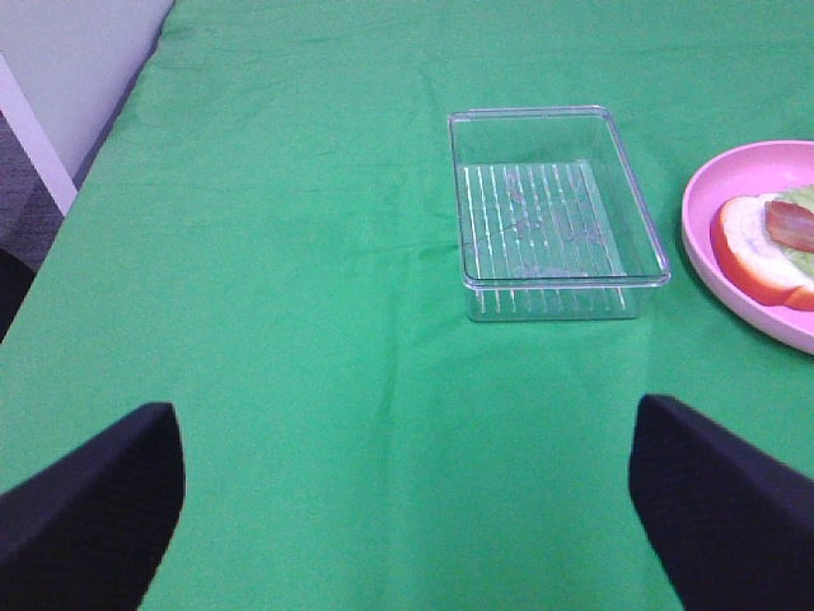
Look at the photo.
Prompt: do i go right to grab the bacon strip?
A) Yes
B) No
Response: A

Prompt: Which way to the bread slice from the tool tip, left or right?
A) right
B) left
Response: A

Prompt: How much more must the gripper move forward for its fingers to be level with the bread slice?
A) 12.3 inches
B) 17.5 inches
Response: A

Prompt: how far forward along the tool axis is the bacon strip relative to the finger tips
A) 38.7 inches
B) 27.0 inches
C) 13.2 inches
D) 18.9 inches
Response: C

